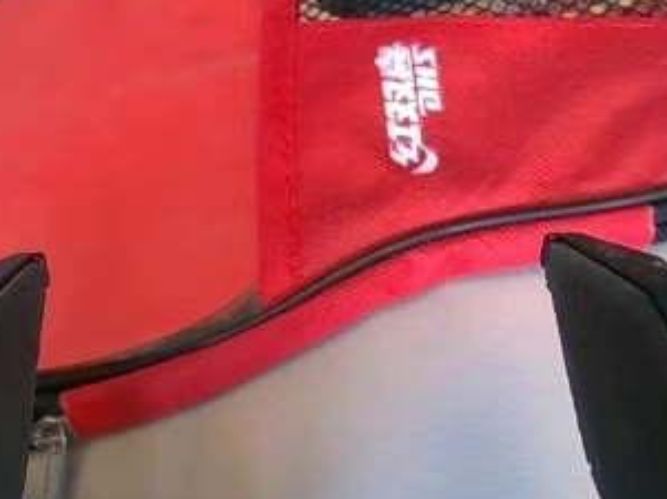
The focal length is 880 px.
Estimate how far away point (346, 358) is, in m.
0.21
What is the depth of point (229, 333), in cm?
20.1
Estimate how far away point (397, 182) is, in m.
0.20
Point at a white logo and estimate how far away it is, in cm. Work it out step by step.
Pixel: (406, 69)
Edges: (387, 111), (442, 104)
Span in the image = sqrt((442 - 387)^2 + (111 - 104)^2) = 55 px
Real span ≈ 1.3 cm
Distance from the camera = focal length * real span / span in the image = 880 * 1.3 / 55 = 20.8 cm
